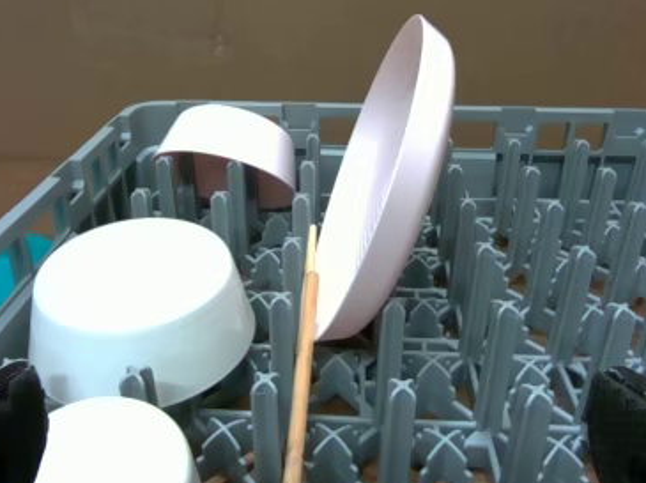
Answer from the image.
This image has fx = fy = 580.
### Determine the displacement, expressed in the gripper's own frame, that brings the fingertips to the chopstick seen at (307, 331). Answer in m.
left: 0.005, down: 0.112, forward: 0.159

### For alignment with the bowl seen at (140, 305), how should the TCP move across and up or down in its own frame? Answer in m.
left: 0.082, down: 0.089

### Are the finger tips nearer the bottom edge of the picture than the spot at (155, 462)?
No.

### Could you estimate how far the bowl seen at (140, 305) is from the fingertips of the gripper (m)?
0.191

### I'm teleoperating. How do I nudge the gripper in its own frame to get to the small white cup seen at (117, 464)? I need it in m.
left: 0.054, down: 0.063, forward: 0.039

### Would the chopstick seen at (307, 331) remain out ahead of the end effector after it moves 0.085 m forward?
Yes.

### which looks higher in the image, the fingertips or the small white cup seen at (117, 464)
The fingertips.

